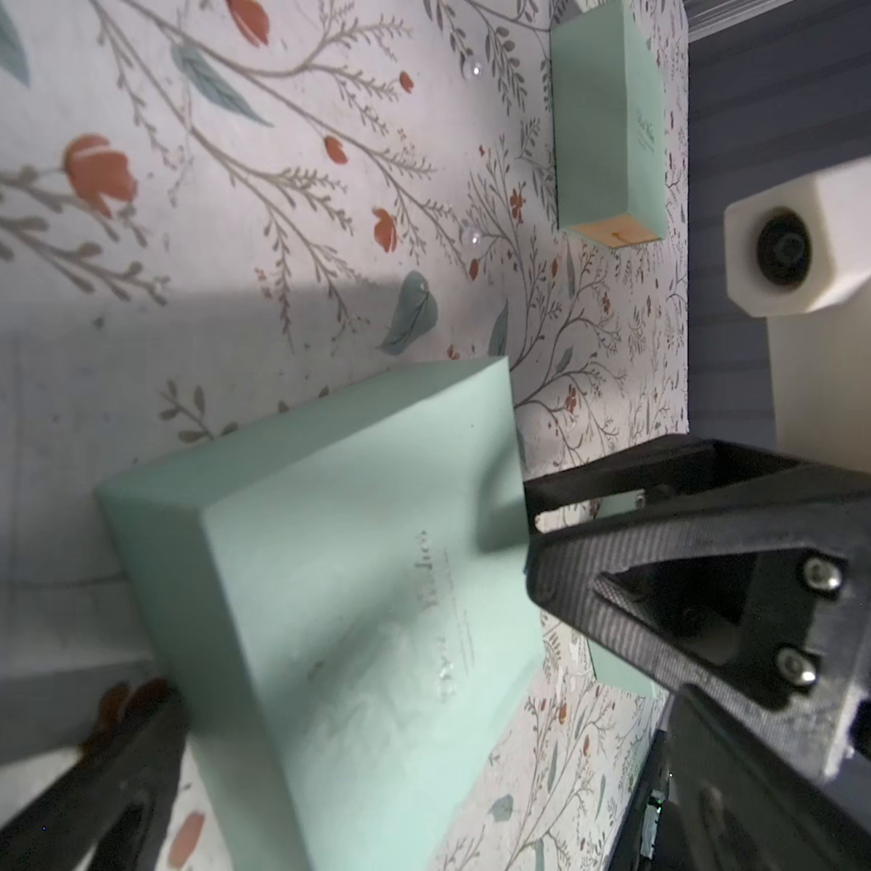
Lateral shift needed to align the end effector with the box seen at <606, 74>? 9 cm right
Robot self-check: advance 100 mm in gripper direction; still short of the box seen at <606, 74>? yes
